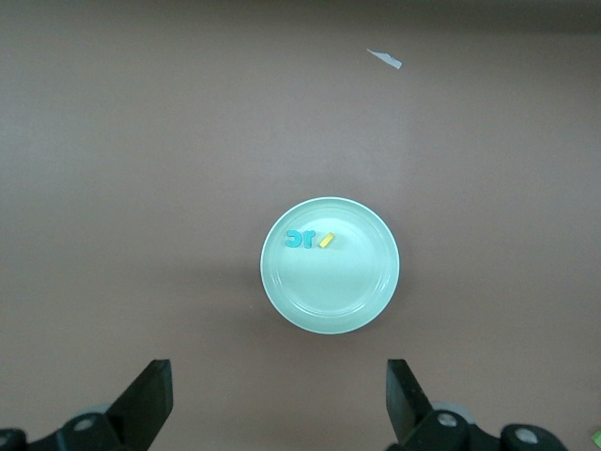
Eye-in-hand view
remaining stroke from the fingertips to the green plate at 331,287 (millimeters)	372
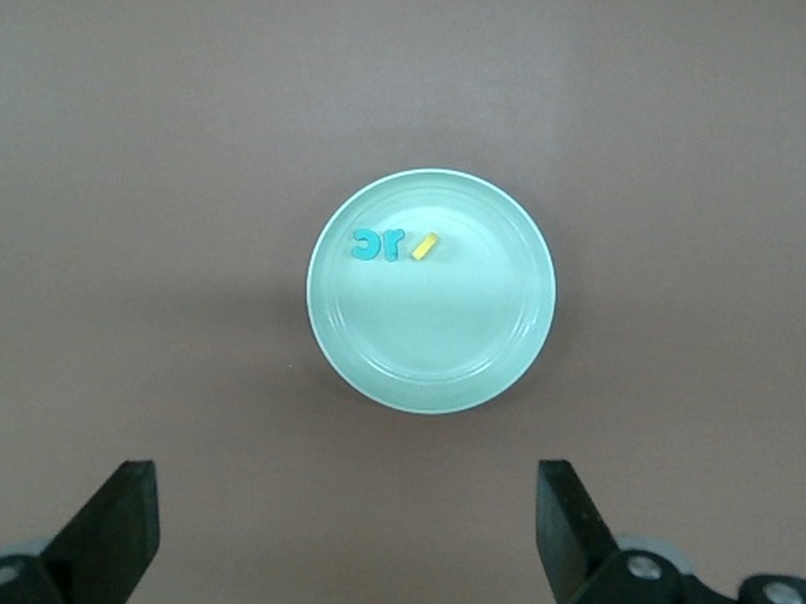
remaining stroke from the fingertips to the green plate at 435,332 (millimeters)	366
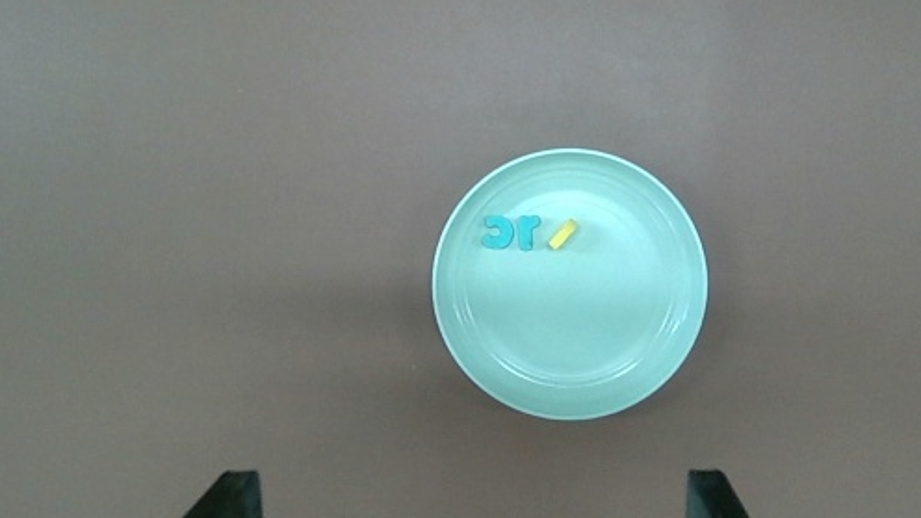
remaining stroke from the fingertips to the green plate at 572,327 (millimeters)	371
